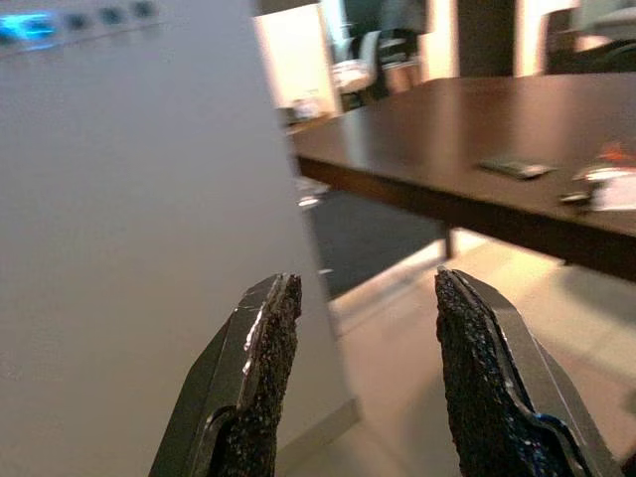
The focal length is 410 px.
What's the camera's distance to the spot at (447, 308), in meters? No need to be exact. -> 0.10 meters, roughly.
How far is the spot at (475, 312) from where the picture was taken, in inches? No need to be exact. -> That's 3 inches.
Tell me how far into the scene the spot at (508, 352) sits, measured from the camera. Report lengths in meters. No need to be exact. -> Depth: 0.07 meters.
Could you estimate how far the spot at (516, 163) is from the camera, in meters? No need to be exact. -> Maybe 0.61 meters.
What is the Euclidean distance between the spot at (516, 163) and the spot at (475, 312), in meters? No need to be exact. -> They're about 0.60 meters apart.
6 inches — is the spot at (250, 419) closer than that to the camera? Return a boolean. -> true
